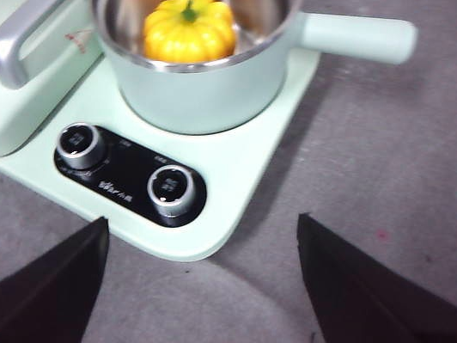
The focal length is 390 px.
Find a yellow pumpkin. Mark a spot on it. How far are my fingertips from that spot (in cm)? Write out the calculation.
Where the fingertips would meet: at (204, 228), depth ~ 12.3 cm
Yellow pumpkin: at (189, 28), depth ~ 31.3 cm
Ahead = object depth - fingertip depth = 31.3 - 12.3 = 19.0 cm
Right of the fingertips ~ -1.0 cm
Down from the fingertips ~ -11.6 cm
Straight-line distance = sqrt(ahead**2 + right**2 + down**2) = sqrt(19.0**2 + (-1.0)**2 + (-11.6)**2) = 22.3 cm
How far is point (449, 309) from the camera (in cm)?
7.1
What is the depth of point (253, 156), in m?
0.31
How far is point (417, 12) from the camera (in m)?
0.45
